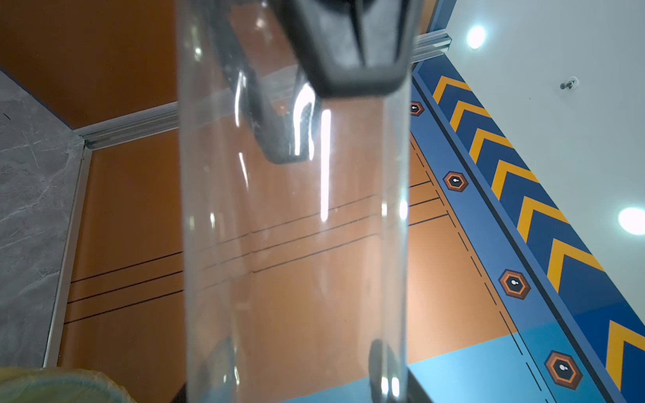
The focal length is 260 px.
(1) Is it the case that the spot at pixel (148,357) is closer to the camera than the spot at pixel (538,222)?
1. No
2. Yes
Solution: 2.
(2) Is it the case that the spot at pixel (213,345) is closer to the camera than the spot at pixel (451,348)?
1. Yes
2. No
Solution: 1.
(3) How far away does the spot at pixel (127,303) sit from the point where this was shot?
1. 117 millimetres
2. 236 millimetres
3. 58 millimetres
4. 477 millimetres
Solution: 4.
(4) Estimate the distance that separates the spot at pixel (213,345) and the spot at pixel (127,303).
1. 847 millimetres
2. 548 millimetres
Solution: 2.
(5) How far do you reckon the spot at pixel (558,229) is from the spot at pixel (451,348)?
1. 614 millimetres
2. 291 millimetres
Solution: 2.
(6) Where along the depth axis is the spot at pixel (558,229), counting from the camera?
1. 275 millimetres
2. 514 millimetres
Solution: 2.
(7) Tell me the distance from the viewpoint to the spot at pixel (156,250).
1. 134 millimetres
2. 1021 millimetres
3. 519 millimetres
4. 264 millimetres
Solution: 3.
